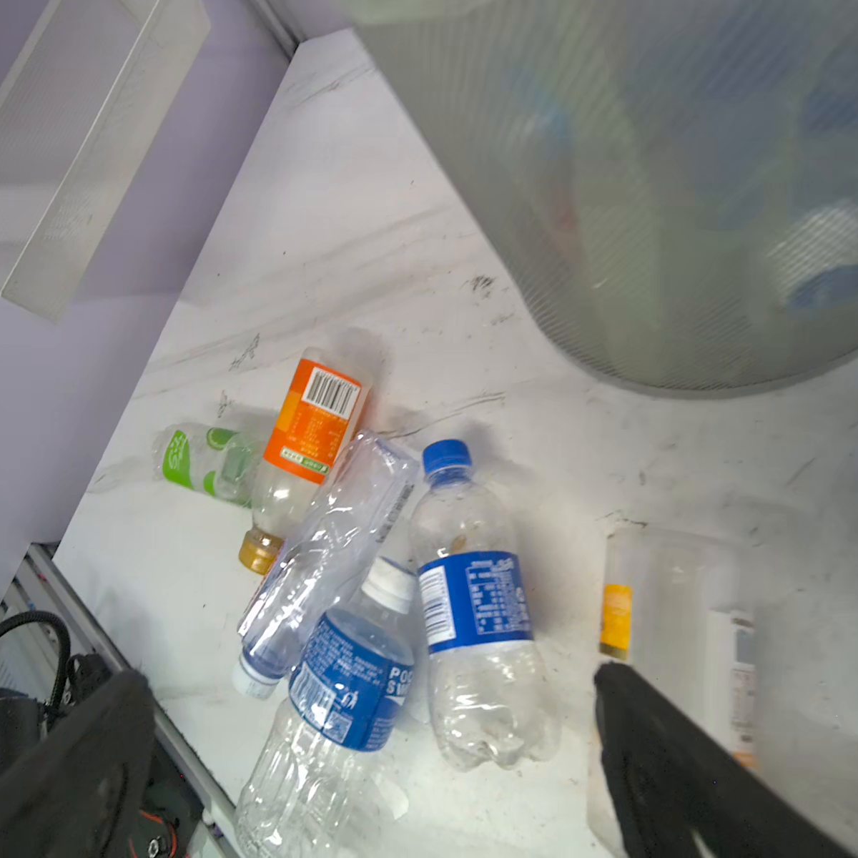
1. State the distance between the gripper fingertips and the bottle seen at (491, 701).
6.2 in.
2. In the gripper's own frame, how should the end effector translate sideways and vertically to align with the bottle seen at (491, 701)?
2.2 in to the right and 4.8 in down.
